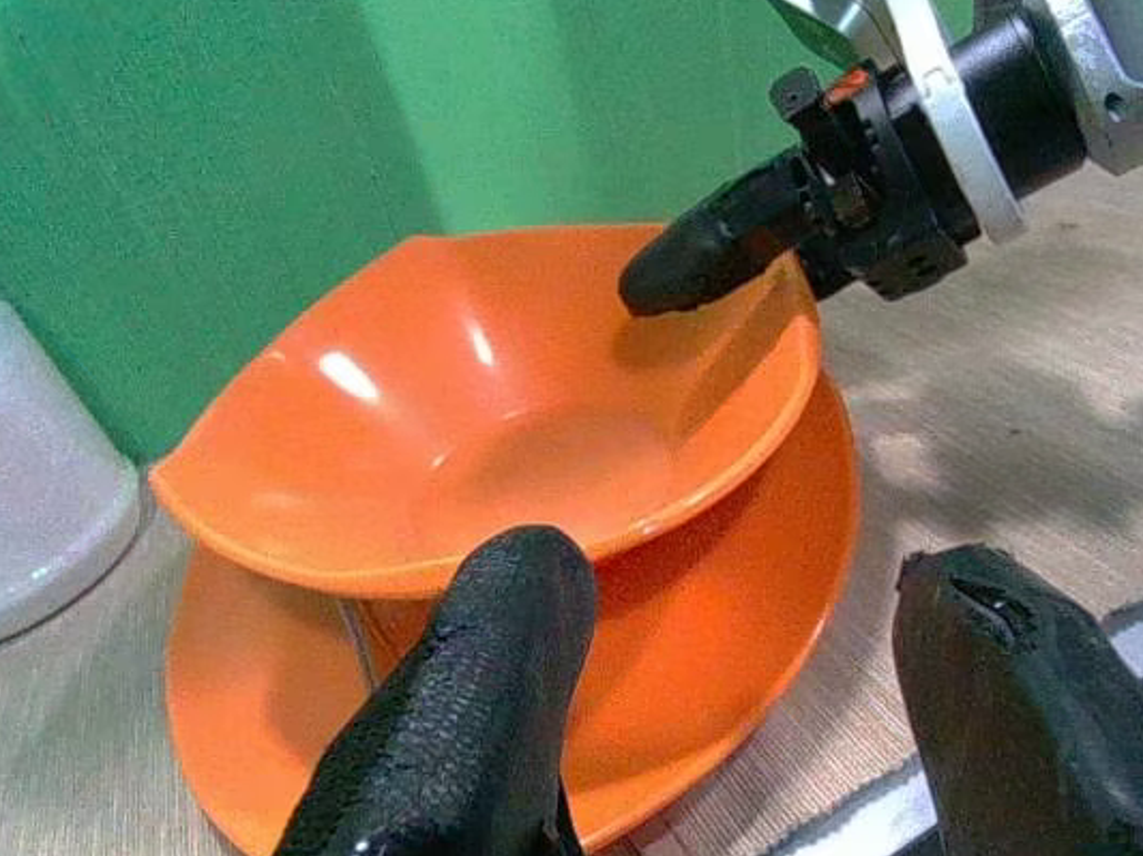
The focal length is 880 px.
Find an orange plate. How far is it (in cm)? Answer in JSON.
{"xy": [474, 391], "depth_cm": 33.1}
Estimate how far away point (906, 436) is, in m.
0.30
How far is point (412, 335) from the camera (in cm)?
32.7
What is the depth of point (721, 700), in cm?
21.8
